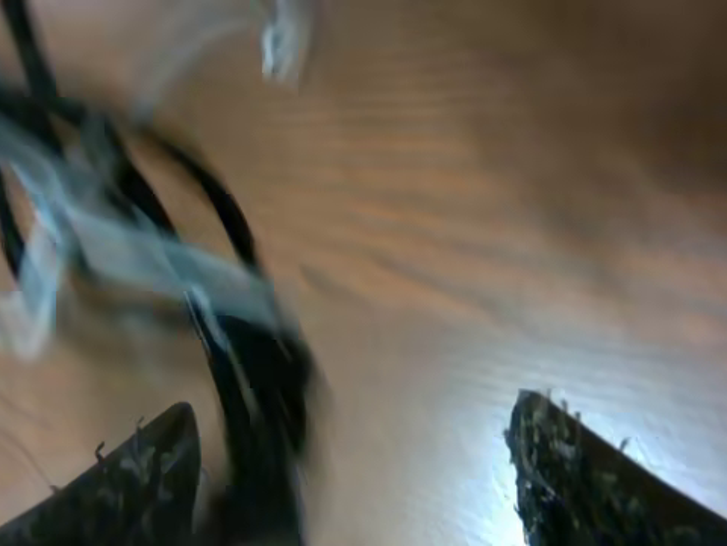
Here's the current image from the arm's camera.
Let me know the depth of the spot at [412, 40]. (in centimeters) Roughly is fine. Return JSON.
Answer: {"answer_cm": 20}
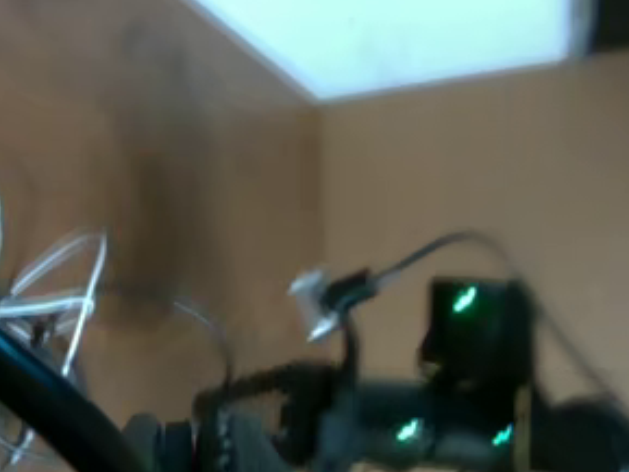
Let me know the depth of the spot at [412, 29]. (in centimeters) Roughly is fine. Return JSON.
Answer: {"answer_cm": 86}
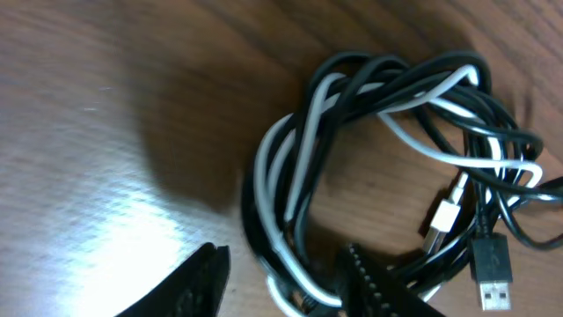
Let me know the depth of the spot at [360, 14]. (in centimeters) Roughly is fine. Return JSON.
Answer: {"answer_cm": 10}
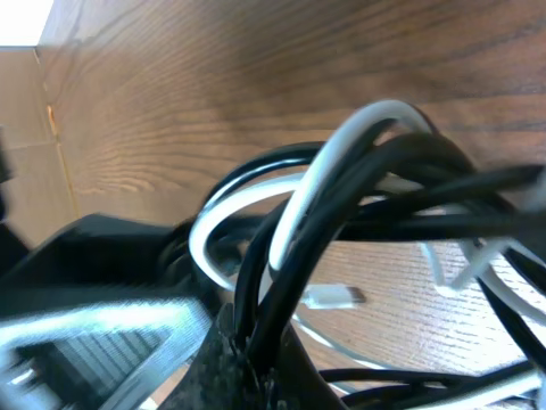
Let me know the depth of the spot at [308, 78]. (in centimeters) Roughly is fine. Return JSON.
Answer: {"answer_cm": 24}
